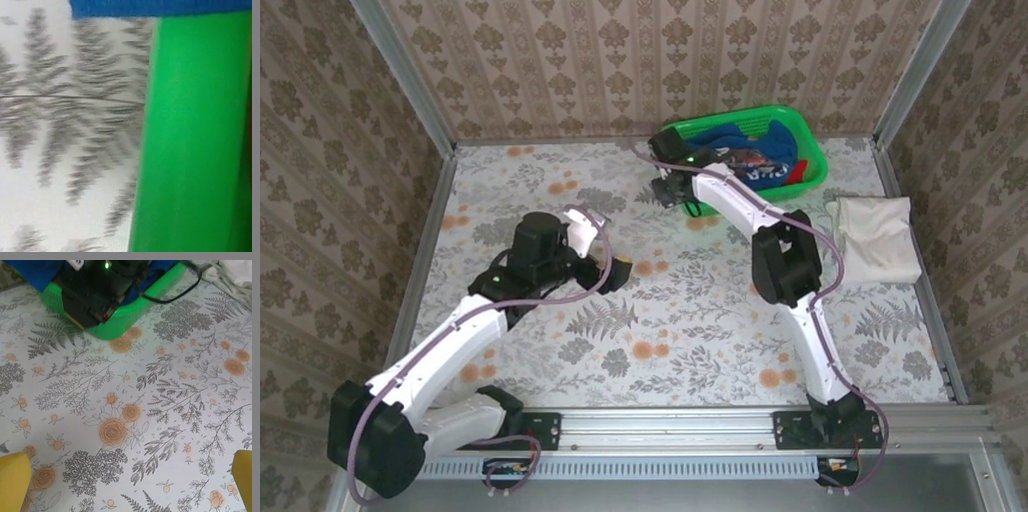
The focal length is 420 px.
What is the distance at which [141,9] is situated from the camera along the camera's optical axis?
0.062m

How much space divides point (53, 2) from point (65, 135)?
0.053m

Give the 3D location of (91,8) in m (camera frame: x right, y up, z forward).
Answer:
(-0.005, 0.017, 0.062)

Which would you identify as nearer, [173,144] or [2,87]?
[173,144]

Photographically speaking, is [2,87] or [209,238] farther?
[2,87]

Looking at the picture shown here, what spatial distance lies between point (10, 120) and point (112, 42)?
49 millimetres

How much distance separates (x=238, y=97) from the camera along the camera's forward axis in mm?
63

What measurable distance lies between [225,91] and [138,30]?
0.112 m

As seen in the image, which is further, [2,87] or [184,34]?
[2,87]

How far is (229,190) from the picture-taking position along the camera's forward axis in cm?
6.2

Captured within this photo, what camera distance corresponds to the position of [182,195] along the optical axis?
6.1cm

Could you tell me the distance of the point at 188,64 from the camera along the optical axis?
63 millimetres

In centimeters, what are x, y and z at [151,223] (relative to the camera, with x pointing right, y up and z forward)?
(0.4, -1.4, 6.1)

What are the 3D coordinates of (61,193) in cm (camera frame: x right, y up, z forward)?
(-2.4, -2.5, 16.0)

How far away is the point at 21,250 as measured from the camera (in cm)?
15.7

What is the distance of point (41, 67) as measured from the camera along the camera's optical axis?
0.167 metres

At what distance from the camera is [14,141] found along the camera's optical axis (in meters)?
0.163

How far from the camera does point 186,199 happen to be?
2.41 inches

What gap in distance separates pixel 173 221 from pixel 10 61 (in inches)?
4.88

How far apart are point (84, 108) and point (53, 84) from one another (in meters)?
0.015

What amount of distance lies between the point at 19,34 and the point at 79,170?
0.058m
